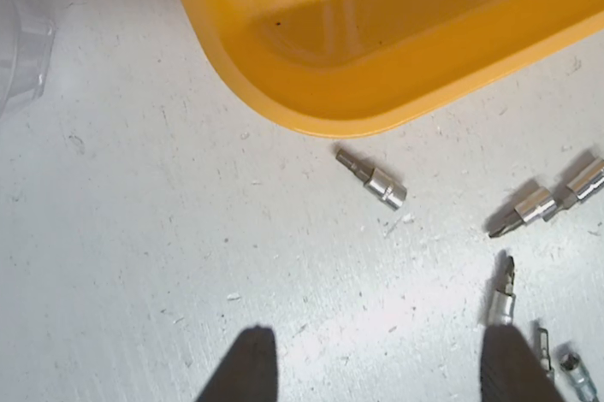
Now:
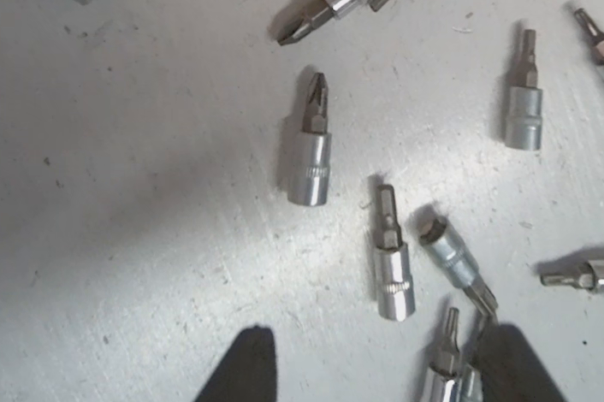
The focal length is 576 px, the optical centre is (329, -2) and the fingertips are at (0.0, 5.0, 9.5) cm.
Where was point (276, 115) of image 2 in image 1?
[482, 277]
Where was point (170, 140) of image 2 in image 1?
[424, 287]
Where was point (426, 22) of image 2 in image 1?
[573, 227]
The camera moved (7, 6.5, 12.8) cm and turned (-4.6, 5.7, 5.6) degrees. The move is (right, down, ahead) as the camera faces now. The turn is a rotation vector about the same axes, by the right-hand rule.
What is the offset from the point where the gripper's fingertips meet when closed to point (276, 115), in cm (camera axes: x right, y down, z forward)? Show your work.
Same point in image 1: (482, 277)
Lens distortion: small
Without the rotation = (482, 277) rotated by (4.6, -5.7, -5.6) degrees = (441, 204)
Shift in x = 441 - 276 = 165 px
Pixels from centre = 441 - 329 = 112 px
Depth = (focal length * move right - pixels from centre * move ahead) / shift = (576 * 7 - 112 * 12.8) / 165 = (4032 - 1433.6) / 165 = 2598.4 / 165 = 15.7 cm
Right of the camera: about -1.4 cm
Down from the camera: about 3.0 cm
Offset = (right, down, depth) - fingertips = (-1.4, 3.0, 15.7) - (0.0, 5.0, 9.5) = (-1.4, -2.0, 6.2) cm
Between the fingers? no
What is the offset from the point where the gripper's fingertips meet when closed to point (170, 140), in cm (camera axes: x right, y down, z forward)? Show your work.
Same point in image 1: (424, 287)
Lens distortion: small
Without the rotation = (424, 287) rotated by (4.6, -5.7, -5.6) degrees = (388, 221)
Shift in x = 388 - 170 = 218 px
Pixels from centre = 388 - 329 = 59 px
Depth = (focal length * move right - pixels from centre * move ahead) / shift = (576 * 7 - 59 * 12.8) / 218 = (4032 - 755.2) / 218 = 3276.8 / 218 = 15.0 cm
Right of the camera: about -4.1 cm
Down from the camera: about 3.5 cm
Offset = (right, down, depth) - fingertips = (-4.1, 3.5, 15.0) - (0.0, 5.0, 9.5) = (-4.1, -1.5, 5.5) cm
Between the fingers? no
